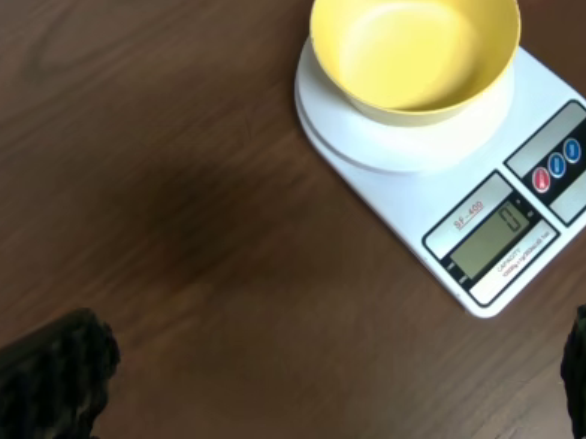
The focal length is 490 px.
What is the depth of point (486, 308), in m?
0.285
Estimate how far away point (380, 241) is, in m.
0.319
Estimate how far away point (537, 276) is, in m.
0.303
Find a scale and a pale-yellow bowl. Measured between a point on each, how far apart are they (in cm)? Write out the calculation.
Scale: at (486, 184), depth ~ 30.4 cm
Pale-yellow bowl: at (414, 23), depth ~ 32.3 cm
Offset in the image plane ~ 11.5 cm
Depth offset = 32.3 - 30.4 = 1.9 cm
Total distance = sqrt(offset in the image plane**2 + depth offset**2) = sqrt(11.5**2 + 1.9**2) = 11.7 cm
